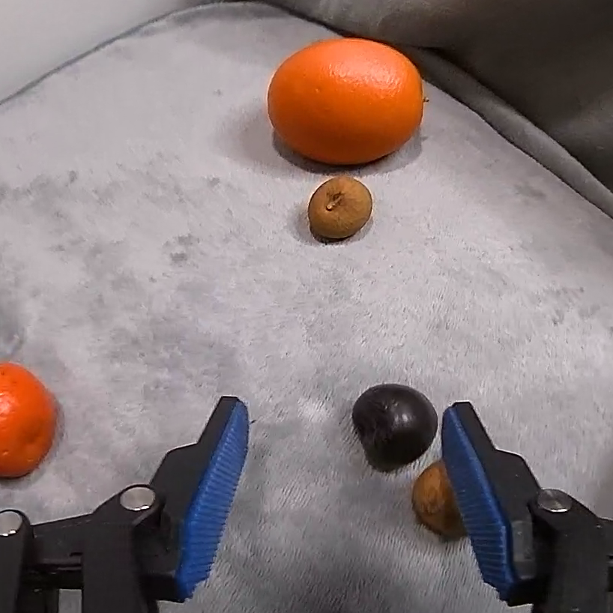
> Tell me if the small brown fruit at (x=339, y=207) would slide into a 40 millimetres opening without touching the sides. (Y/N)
Y.
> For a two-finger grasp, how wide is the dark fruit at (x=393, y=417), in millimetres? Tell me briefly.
Around 25 millimetres, I'd say.
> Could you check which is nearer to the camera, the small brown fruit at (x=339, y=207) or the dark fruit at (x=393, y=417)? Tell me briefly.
The dark fruit is the nearer one.
